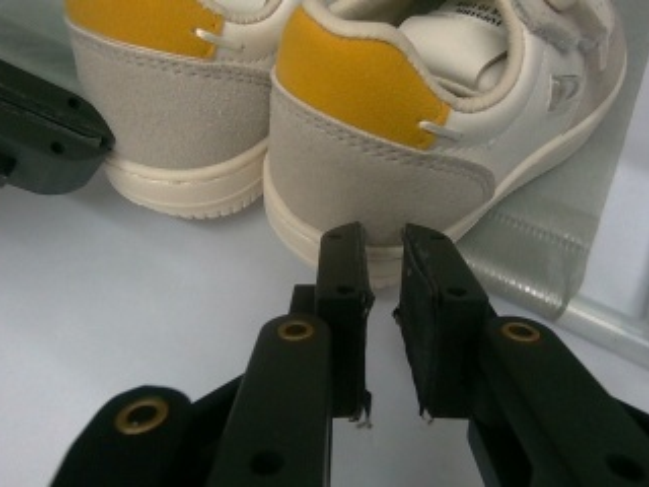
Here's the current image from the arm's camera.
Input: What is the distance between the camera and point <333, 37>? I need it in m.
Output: 0.091m.
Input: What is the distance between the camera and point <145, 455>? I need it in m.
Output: 0.050m.
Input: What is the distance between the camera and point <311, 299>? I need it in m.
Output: 0.086m.
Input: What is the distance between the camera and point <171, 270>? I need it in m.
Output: 0.150m.
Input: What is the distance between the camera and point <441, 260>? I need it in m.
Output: 0.086m.
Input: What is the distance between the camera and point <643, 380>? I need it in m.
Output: 0.127m.
